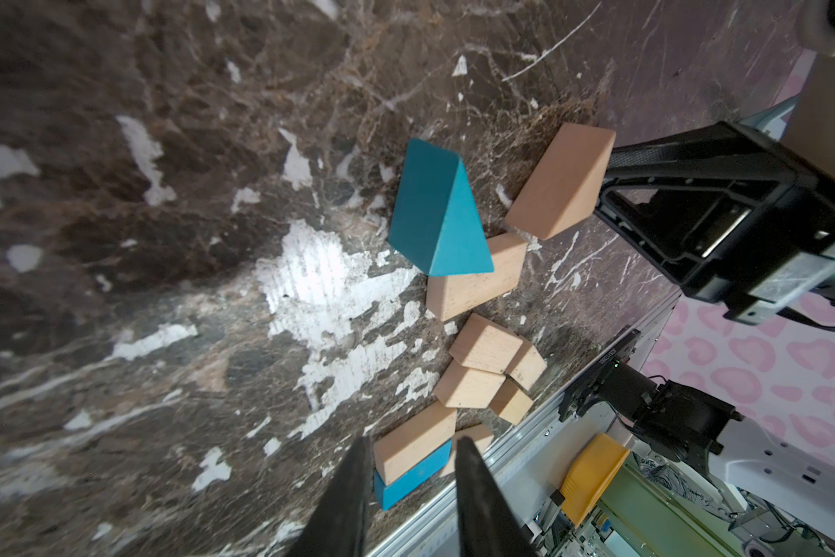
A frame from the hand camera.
- Vertically, in the gripper's view, how far is the blue triangle at column 438, row 235 from the jaws' center line in centimetres? Roughly is fine. Format: JSON Use signs: + is up.
- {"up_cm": 5}
- The blue rectangle at column 388, row 494 - right of the hand or not? Format: JSON
- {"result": false}
- How far left/right must the TCP travel to sit in line with the tan rectangle at column 456, row 293 in centimetres? Roughly is fine. Format: JSON Use signs: + is right.
- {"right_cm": 2}
- how far ahead along the gripper direction is the blue triangle at column 438, row 235
[centimetres] Roughly is fine. Format: JSON
- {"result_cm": 4}
